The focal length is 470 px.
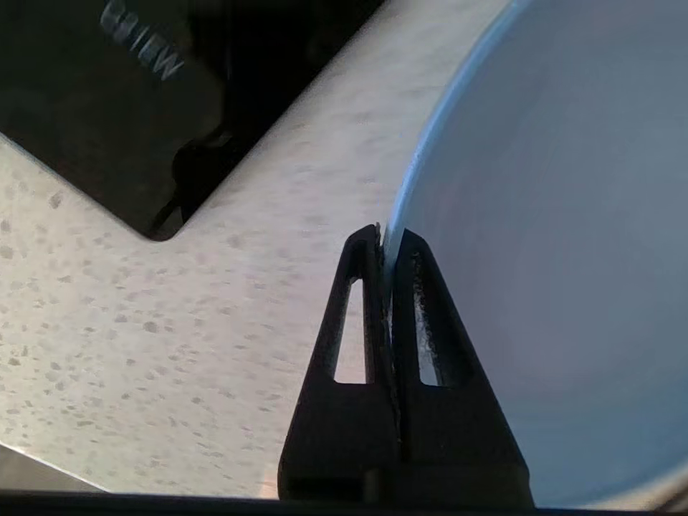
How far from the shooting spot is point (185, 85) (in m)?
0.12

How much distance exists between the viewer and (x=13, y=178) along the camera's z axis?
124 millimetres

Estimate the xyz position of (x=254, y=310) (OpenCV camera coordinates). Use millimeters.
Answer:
(-30, 18, 156)

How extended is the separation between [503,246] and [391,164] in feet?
0.16

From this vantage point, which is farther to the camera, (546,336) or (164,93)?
(546,336)

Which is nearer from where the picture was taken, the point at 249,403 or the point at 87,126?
the point at 87,126

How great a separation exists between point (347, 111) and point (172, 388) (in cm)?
11.0

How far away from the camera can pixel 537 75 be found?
139mm

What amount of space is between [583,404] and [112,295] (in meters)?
0.18

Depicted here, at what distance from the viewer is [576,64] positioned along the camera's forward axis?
13.8 centimetres

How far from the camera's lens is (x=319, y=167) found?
5.56 inches

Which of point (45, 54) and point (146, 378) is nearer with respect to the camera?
point (45, 54)

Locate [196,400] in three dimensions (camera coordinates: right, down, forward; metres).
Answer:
(-0.053, 0.051, 0.165)

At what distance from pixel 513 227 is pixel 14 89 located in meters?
0.15

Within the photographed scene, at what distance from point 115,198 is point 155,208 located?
1.1 centimetres

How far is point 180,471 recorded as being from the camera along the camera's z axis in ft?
0.58

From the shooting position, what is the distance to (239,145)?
5.21 inches

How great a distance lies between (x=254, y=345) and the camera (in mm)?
161

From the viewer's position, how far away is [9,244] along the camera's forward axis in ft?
0.42

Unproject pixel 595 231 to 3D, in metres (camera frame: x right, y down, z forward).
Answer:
(0.088, -0.009, 0.165)

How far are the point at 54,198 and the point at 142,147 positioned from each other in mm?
30
